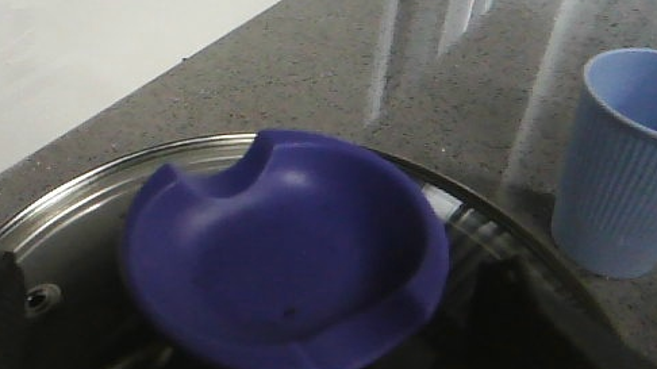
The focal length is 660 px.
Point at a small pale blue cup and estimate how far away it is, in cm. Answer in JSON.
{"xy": [619, 204], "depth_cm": 33.7}
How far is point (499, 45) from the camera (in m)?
0.566
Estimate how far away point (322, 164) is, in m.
0.147
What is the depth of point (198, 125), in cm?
46.9
